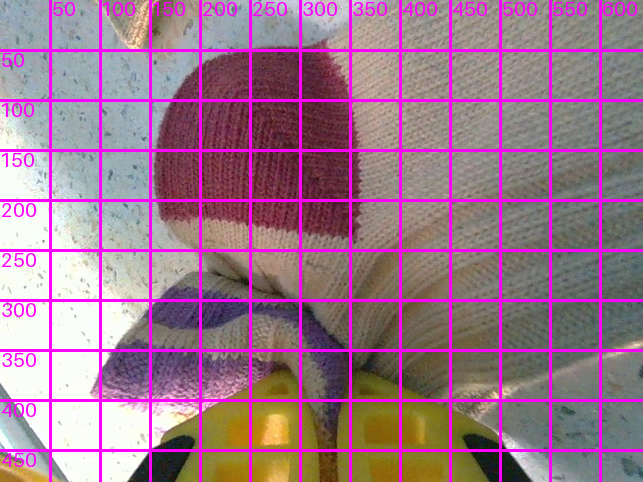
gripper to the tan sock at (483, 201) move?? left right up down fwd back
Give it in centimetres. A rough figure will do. Looks like 3 centimetres right, 5 centimetres up and 0 centimetres back.
